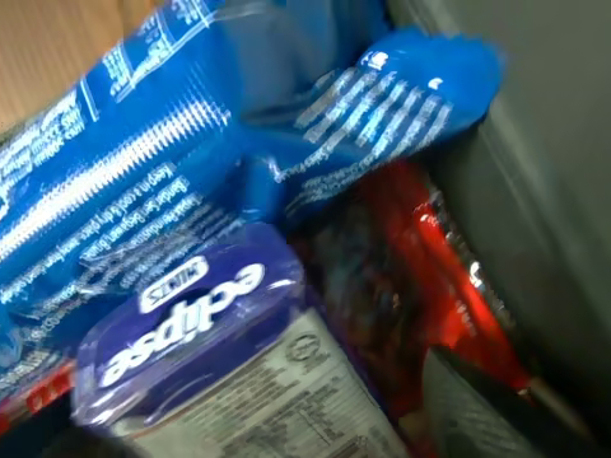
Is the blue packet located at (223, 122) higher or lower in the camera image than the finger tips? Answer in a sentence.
In the camera image, the blue packet located at (223, 122) appears higher than the finger tips.

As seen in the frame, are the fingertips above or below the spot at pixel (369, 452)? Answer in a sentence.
The fingertips appear above the spot at pixel (369, 452) in the frame.

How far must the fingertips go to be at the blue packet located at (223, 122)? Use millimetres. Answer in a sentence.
The blue packet located at (223, 122) lies roughly 62 millimetres from the fingertips.

